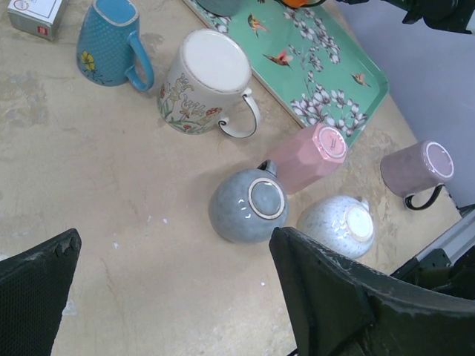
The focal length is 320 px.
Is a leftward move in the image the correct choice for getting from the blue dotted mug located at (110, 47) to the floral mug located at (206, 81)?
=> no
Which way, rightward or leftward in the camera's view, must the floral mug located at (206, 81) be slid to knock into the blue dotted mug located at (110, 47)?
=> leftward
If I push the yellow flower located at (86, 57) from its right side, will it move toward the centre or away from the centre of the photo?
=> away from the centre
